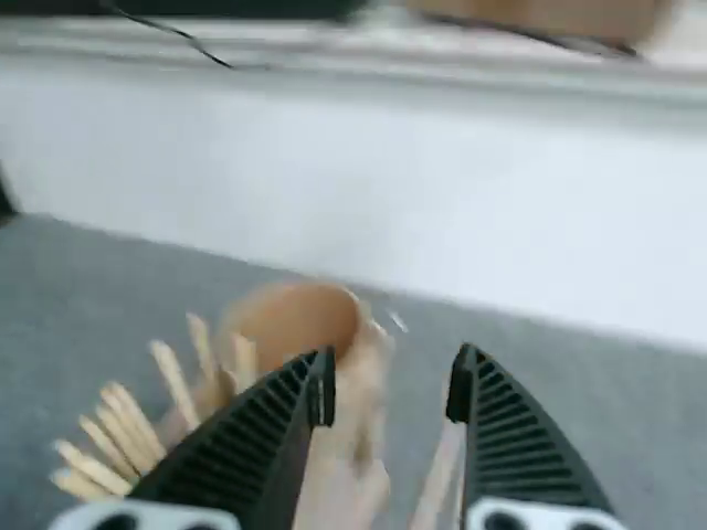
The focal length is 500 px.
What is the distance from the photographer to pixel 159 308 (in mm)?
509

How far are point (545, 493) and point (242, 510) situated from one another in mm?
48

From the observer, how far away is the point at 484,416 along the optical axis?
0.320 ft

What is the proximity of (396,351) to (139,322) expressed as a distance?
10.05 inches

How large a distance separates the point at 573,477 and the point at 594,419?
0.359m

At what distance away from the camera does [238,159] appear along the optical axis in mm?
485

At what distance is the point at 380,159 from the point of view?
16.95 inches

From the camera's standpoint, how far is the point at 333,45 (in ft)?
1.177

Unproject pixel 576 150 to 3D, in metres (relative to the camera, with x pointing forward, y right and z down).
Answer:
(0.369, 0.154, -0.085)

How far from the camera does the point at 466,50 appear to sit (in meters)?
0.324

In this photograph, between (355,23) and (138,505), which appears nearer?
(138,505)

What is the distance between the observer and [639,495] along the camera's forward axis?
0.350 m

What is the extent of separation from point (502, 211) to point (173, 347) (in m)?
0.324

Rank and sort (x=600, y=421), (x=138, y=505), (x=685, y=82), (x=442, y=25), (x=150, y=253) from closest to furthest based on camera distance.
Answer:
(x=138, y=505), (x=685, y=82), (x=442, y=25), (x=600, y=421), (x=150, y=253)

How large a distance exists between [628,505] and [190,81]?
48.7cm

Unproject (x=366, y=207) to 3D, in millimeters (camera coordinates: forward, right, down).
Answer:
(468, -1, -55)

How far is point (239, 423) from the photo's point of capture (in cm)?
9.3

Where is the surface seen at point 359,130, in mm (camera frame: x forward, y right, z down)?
(421, -6, -114)

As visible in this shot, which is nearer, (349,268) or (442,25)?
(442,25)

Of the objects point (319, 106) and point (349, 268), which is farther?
point (349, 268)

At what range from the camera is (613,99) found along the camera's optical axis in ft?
1.108

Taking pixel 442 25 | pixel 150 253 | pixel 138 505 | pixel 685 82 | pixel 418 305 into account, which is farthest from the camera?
pixel 150 253

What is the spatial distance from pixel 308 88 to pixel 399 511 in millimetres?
332
